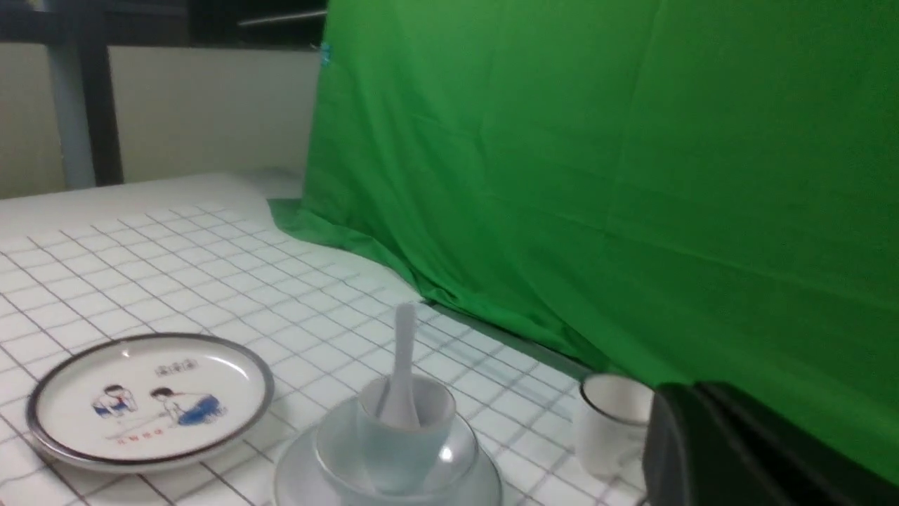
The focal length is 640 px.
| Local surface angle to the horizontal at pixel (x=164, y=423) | 1 degree |
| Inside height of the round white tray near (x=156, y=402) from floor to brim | 1.7 centimetres |
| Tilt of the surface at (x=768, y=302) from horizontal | 90 degrees |
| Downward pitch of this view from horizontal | 22 degrees |
